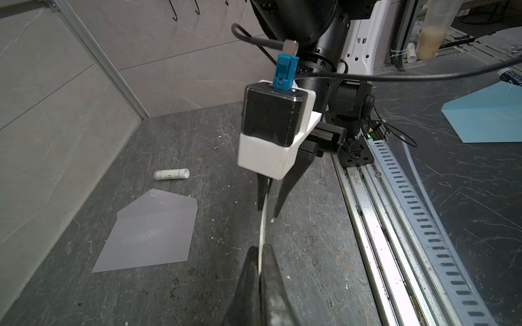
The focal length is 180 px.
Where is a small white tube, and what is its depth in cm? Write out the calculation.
Position in the image: (180, 173)
Edge pixels: (153, 175), (189, 173)
Apparent span = √((189 − 153)² + (175 − 173)²) = 36 px
Physical span ≈ 10.5 cm
Distance = focal length × physical span / apparent span = 180 × 10.5 / 36 = 52.5 cm
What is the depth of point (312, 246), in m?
0.333
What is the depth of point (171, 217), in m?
0.428
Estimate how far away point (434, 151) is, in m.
0.400
